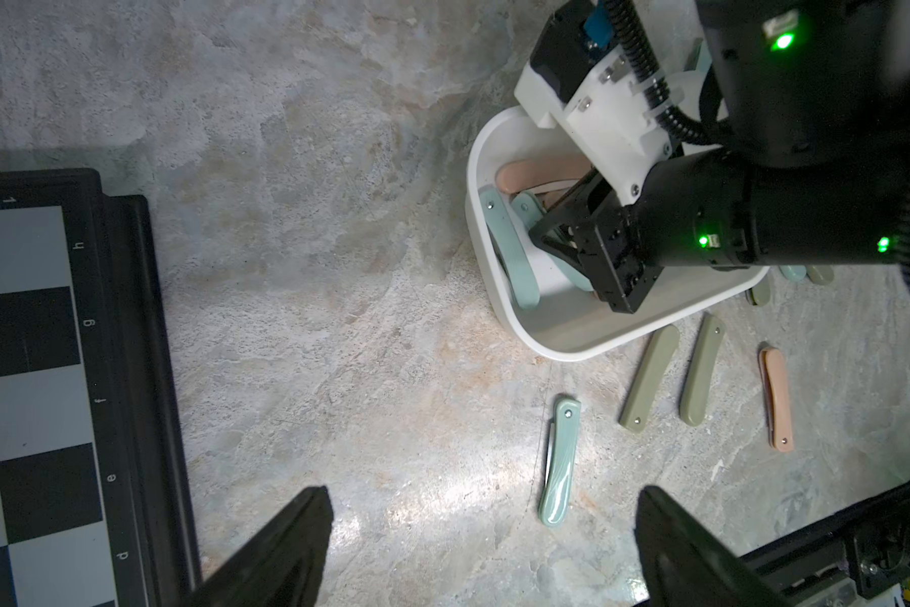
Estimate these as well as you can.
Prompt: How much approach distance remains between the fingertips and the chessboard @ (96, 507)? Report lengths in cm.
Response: 5.5 cm

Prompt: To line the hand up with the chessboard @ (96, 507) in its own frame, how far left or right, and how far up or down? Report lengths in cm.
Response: 20.4 cm to the left, 8.1 cm down

